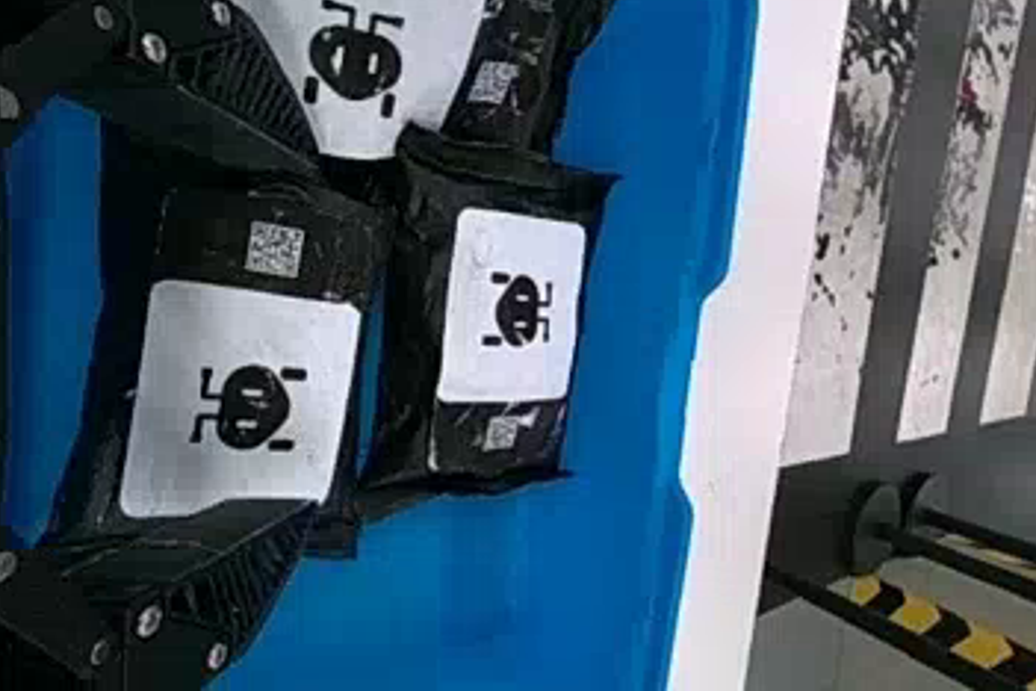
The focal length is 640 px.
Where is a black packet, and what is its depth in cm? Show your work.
Location: (467, 441)
Edge pixels: (448, 490), (510, 147)
Size in pixels = √((510 - 448)² + (490 - 147)²) = 349 px
Real size ≈ 12.3 cm
Depth = focal length × real size / size in pixels = 640 × 12.3 / 349 = 22.6 cm
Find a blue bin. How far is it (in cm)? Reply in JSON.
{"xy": [503, 595], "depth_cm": 28.6}
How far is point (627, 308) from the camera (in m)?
0.247
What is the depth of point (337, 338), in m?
0.202
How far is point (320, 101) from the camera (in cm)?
18.9
